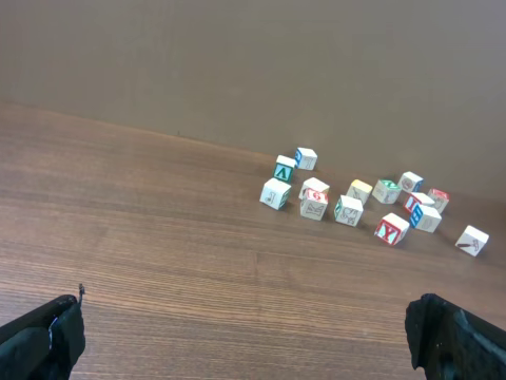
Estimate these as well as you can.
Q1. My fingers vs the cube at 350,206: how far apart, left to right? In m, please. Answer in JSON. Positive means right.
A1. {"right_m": 0.140}

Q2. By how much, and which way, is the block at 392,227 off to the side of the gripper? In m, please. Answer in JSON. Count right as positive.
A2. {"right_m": 0.194}

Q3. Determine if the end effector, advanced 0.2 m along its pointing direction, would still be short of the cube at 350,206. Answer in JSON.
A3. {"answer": true}

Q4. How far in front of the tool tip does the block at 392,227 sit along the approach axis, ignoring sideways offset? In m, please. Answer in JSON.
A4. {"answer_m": 0.329}

